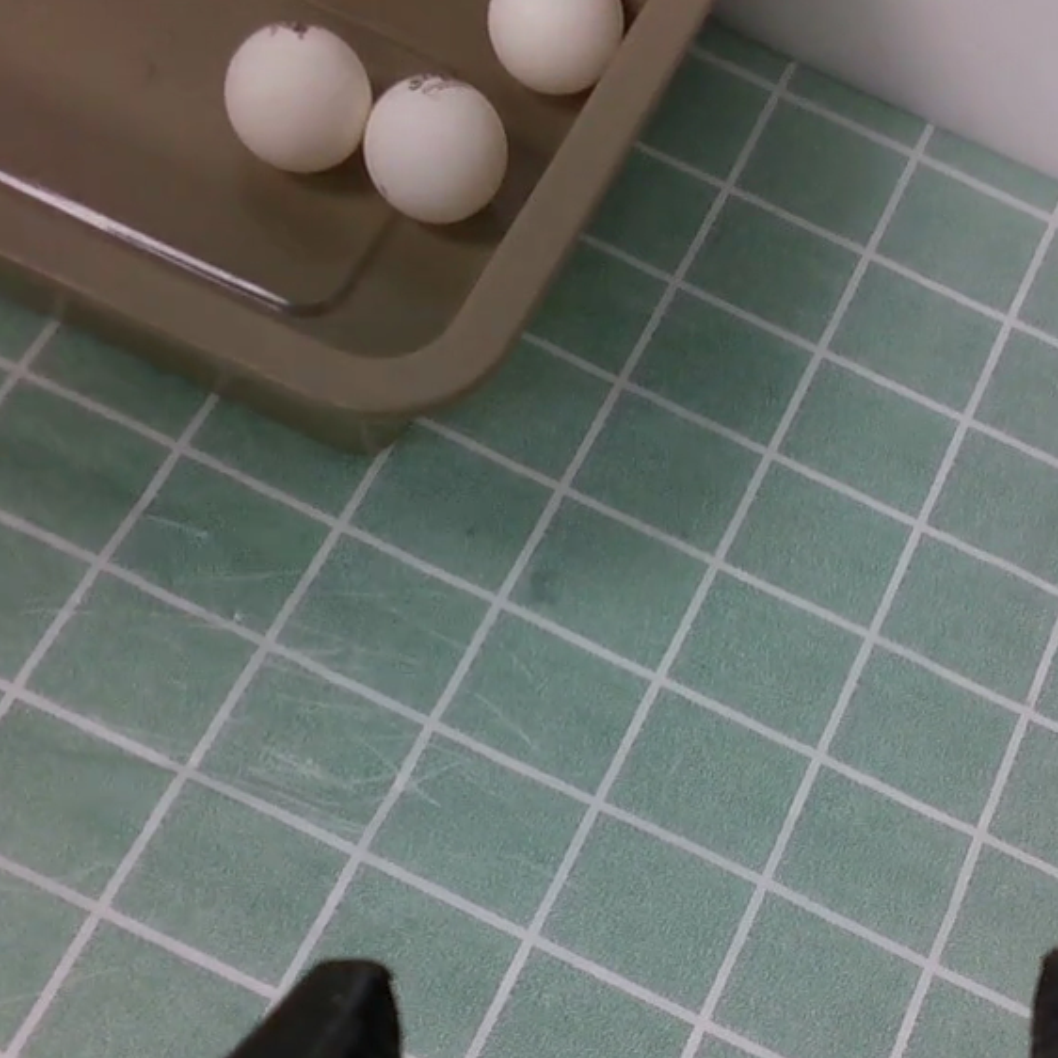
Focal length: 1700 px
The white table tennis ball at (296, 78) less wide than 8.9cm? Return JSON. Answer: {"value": true}
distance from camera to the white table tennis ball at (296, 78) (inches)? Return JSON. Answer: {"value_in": 18.2}
